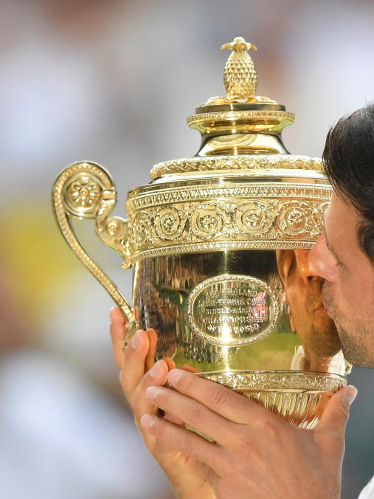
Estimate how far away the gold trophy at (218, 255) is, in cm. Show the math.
Edges: (238, 37), (311, 426)
Actual size: about 29.2 cm
Size in the image = sqrt((311 - 238)^2 + (426 - 37)^2) = 396 px
Focal length: about 8390 px
Distance from the camera = focal length * actual size / size in the image = 8390 * 29.2 / 396 = 618.7 cm
